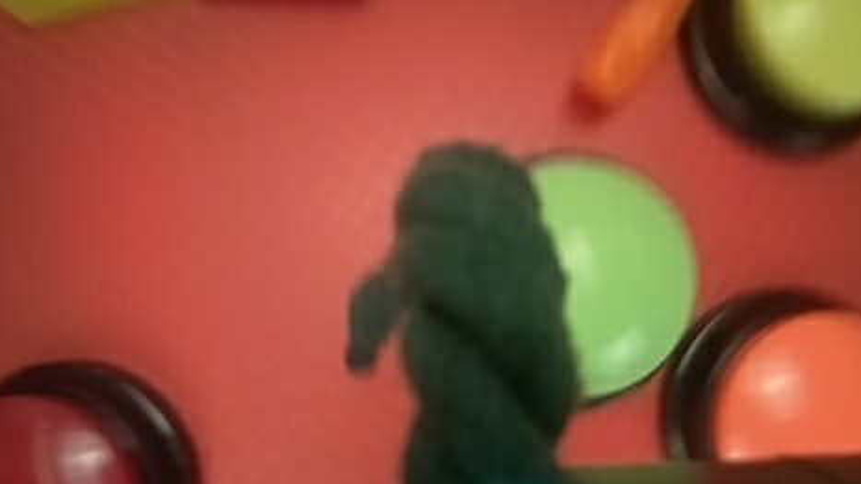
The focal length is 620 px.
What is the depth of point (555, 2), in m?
0.215
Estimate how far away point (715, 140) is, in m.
0.220
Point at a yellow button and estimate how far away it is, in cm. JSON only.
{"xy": [832, 0], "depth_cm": 18.8}
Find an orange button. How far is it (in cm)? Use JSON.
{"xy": [821, 384], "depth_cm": 19.1}
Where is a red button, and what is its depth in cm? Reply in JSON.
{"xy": [38, 470], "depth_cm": 17.9}
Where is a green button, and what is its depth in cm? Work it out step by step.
Location: (624, 271)
Edge pixels: (601, 158), (649, 380)
Size in the image = sqrt((649 - 601)^2 + (380 - 158)^2) = 227 px
Physical size: about 6.9 cm
Distance = focal length * physical size / size in the image = 620 * 6.9 / 227 = 18.8 cm
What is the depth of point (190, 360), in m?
0.211
